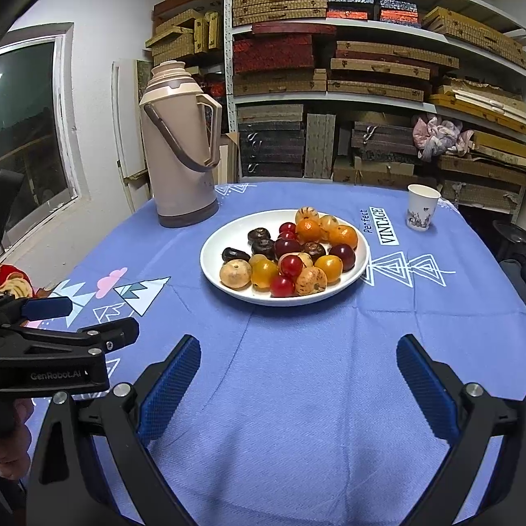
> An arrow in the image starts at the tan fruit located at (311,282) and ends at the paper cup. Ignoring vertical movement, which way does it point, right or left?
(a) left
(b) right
b
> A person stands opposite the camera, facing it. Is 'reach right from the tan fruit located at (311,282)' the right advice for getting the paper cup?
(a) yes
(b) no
b
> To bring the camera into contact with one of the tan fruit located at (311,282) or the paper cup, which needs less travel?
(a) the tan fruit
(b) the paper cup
a
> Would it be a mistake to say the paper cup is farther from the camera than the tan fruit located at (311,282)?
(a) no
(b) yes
a
